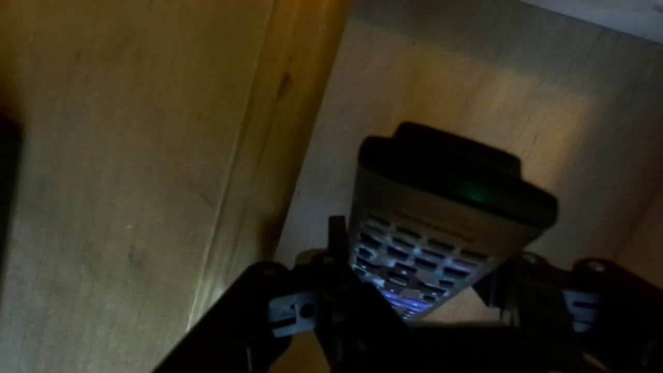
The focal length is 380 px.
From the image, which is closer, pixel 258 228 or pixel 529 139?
pixel 258 228

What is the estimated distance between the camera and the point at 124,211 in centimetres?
13.3

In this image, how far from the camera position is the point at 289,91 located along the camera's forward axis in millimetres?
120

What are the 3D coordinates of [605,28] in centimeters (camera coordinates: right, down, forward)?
(14.0, -8.3, 19.7)

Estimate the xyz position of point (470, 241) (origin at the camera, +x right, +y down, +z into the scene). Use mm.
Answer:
(37, 14, 104)

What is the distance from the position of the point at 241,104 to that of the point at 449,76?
14.8 centimetres

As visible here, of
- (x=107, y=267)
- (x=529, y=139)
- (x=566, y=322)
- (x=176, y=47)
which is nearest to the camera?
(x=566, y=322)

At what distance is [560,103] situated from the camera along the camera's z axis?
0.209 meters

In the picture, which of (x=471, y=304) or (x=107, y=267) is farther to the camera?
(x=471, y=304)

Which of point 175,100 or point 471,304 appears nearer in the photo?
point 175,100

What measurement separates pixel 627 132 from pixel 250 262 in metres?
0.207

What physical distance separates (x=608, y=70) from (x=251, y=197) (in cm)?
19.8

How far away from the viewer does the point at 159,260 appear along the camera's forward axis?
13.2cm

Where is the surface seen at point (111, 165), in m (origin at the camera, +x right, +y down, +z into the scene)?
(-0.076, -0.008, 0.130)

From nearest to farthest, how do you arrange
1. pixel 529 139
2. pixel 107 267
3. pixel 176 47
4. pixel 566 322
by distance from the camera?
pixel 566 322
pixel 176 47
pixel 107 267
pixel 529 139

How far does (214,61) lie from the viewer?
0.114 metres

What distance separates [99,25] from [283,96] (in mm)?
64

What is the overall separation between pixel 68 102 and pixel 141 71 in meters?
0.032

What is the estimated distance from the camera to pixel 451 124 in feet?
0.743

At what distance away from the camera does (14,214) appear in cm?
14.7

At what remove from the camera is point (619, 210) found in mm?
212

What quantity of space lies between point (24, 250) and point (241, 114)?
11.0cm

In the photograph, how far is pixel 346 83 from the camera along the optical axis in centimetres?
23.5
